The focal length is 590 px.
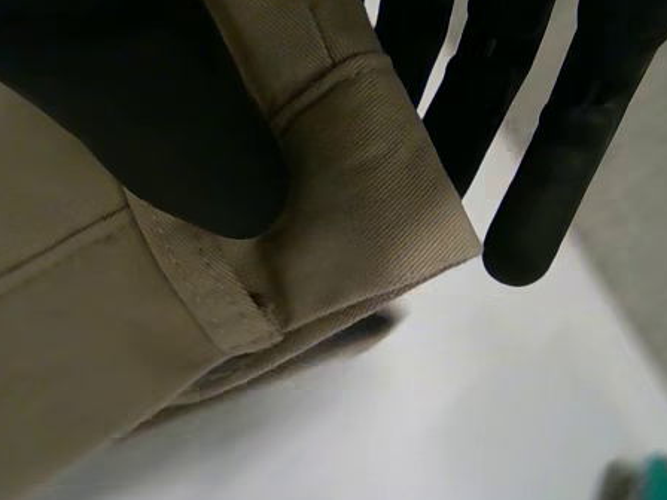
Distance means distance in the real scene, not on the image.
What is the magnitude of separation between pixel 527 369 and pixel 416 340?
12.7cm

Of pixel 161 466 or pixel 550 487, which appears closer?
pixel 161 466

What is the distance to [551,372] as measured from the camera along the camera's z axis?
0.448m

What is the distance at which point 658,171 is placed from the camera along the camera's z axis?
62.1 cm

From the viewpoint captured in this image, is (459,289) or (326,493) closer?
(326,493)

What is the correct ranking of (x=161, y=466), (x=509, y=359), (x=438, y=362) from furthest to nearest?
(x=509, y=359) > (x=438, y=362) > (x=161, y=466)

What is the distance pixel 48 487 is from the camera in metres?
0.171

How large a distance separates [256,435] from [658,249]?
562 millimetres

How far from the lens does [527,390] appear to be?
40.5 centimetres

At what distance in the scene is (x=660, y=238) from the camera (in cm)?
63.1

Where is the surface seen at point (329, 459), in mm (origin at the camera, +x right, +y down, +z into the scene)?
(-2, 90, 250)

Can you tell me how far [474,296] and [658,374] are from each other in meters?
0.368

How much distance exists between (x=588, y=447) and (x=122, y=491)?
0.358 metres

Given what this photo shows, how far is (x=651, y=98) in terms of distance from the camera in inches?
24.17

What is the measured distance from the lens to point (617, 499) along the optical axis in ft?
1.361

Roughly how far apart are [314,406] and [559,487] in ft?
0.664

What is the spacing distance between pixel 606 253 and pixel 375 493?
51.2 cm

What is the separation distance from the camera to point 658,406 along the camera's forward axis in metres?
0.596

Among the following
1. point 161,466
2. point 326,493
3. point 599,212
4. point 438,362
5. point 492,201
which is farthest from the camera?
point 599,212

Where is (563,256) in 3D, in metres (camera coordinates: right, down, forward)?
(0.246, 0.007, 0.624)

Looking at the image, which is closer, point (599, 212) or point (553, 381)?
point (553, 381)

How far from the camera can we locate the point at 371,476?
0.857 ft

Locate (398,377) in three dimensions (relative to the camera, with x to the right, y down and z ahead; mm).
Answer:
(35, 68, 313)
